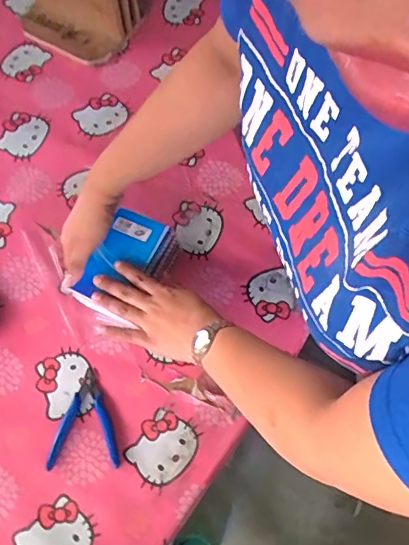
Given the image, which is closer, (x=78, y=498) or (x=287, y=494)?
(x=78, y=498)

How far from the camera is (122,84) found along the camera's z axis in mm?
811

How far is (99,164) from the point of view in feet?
1.854

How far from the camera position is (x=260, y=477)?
1.258 m

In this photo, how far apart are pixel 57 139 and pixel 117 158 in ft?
0.873

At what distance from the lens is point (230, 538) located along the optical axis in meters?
1.172

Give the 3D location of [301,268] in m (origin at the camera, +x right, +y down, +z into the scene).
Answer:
(0.066, -0.003, 0.325)

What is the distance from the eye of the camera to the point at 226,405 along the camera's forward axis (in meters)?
0.599

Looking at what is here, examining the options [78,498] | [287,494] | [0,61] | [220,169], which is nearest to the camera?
[78,498]

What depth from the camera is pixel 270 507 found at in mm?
1232

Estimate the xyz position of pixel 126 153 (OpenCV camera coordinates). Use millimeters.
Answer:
(-88, -135, 549)

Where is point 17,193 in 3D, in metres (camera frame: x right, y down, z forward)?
(-0.280, -0.118, 0.731)

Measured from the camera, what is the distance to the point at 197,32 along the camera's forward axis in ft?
2.831

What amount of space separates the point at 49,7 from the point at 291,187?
2.439 ft

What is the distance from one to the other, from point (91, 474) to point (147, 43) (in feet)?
2.265

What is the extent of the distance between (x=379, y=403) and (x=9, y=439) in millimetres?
483

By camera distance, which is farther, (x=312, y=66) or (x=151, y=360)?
(x=151, y=360)

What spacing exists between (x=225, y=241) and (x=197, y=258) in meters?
0.048

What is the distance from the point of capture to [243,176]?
29.04 inches

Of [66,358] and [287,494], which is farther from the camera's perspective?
[287,494]

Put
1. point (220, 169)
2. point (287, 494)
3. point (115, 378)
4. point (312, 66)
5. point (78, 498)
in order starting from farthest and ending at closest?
point (287, 494), point (220, 169), point (115, 378), point (78, 498), point (312, 66)

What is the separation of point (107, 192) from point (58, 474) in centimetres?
33.6

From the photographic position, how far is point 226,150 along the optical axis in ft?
2.487
